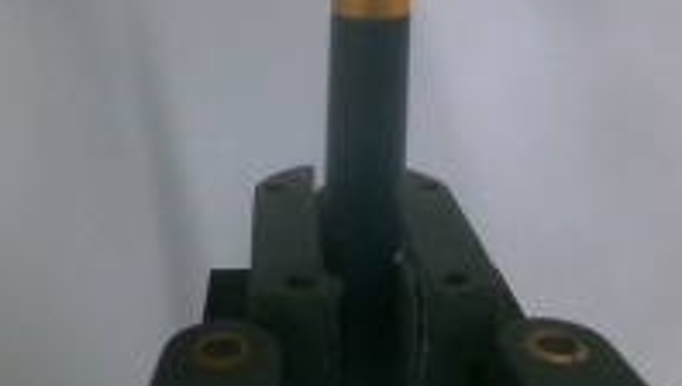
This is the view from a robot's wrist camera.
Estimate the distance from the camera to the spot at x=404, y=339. 3.0 inches.
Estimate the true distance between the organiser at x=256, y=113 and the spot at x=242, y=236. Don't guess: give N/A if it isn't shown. N/A
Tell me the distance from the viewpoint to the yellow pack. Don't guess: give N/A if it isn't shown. N/A
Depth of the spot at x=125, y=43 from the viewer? 7.2 inches.
